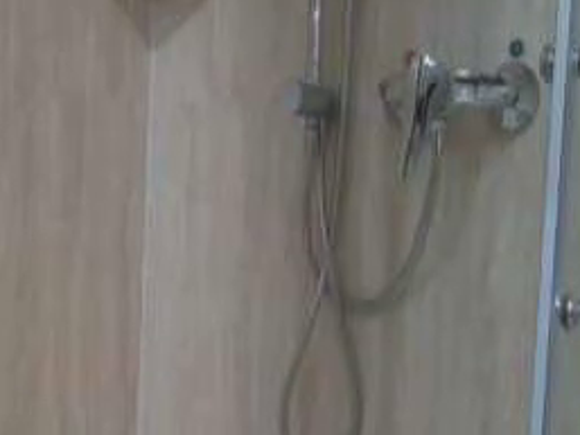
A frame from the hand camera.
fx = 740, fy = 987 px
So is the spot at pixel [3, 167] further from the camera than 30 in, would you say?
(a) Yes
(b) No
a
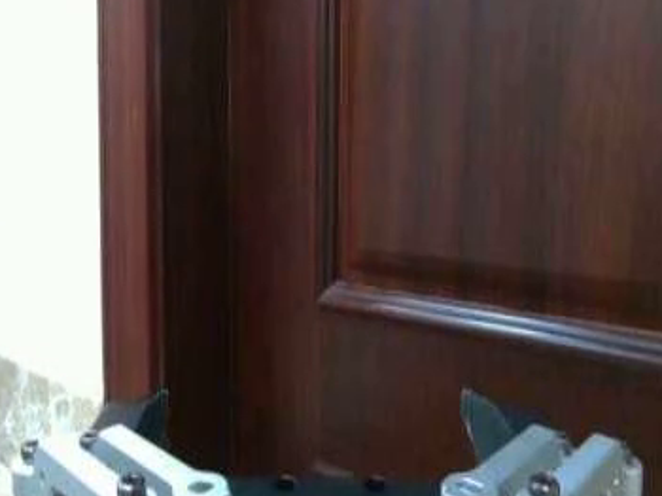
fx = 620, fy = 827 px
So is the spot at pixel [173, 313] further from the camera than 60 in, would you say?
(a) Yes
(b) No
b
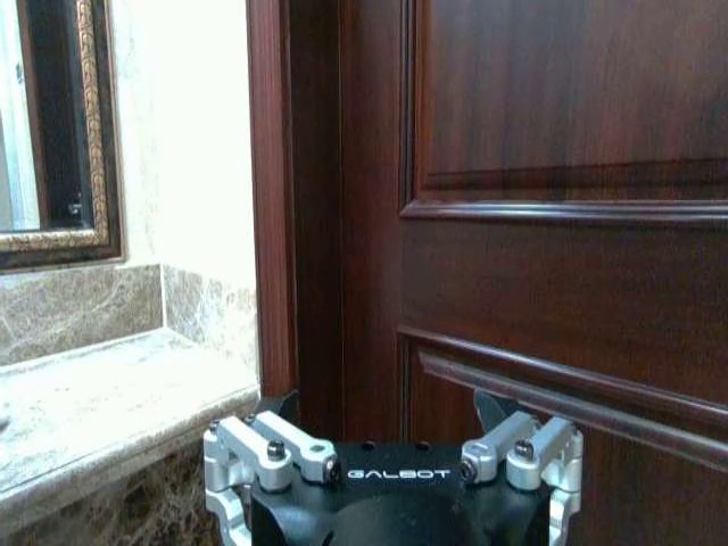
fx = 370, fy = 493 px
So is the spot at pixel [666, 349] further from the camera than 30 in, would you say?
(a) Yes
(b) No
b
